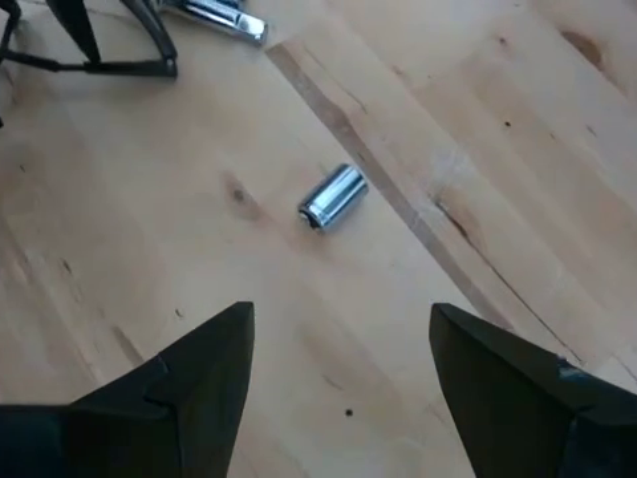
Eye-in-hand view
What's the distance from my viewpoint to the short silver socket located at (331, 198) in mm? A rough figure will do. -> 168 mm or so.
Work out how far the spot at pixel (19, 314) is from the camera's viewpoint. Report lengths in mm. A rough figure will do. -> About 158 mm from the camera.
What distance is the spot at pixel (284, 142) from the camera at in mm? A rough figure will do. -> The camera is 188 mm from the spot at pixel (284, 142).
Could you tell me how far apart the spot at pixel (195, 163) and the spot at pixel (57, 256) really are in mm? A rough figure will do. -> About 66 mm.
In the actual world, the spot at pixel (116, 364) is how far from the spot at pixel (19, 314) in mm? A rough figure will do. -> I'd say 43 mm.
Estimate the distance between the camera and the spot at pixel (12, 156). Report lengths in mm. A rough figure will do. -> 175 mm.
